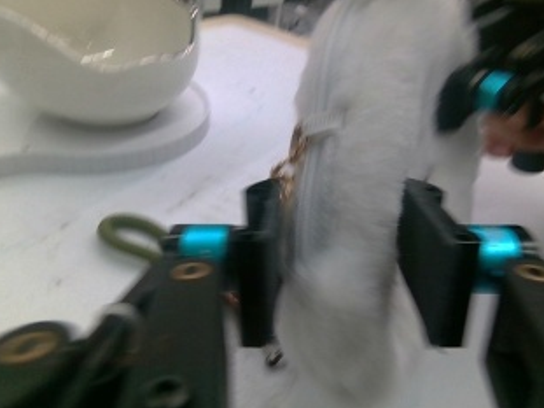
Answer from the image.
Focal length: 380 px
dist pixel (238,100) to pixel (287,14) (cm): 289.9
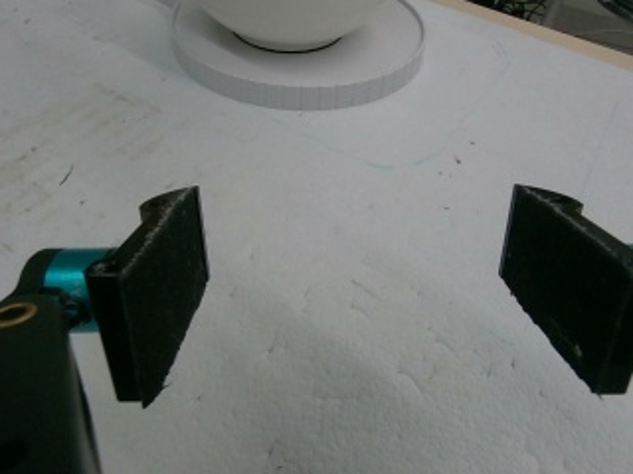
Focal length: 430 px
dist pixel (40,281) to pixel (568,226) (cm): 10.2
